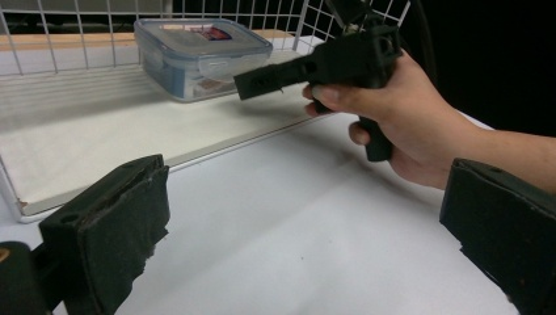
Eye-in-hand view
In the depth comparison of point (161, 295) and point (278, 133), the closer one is point (161, 295).
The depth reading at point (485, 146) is 211 mm.
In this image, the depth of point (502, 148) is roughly 212 mm.
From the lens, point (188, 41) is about 269 mm away.
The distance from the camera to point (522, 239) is 66 mm.
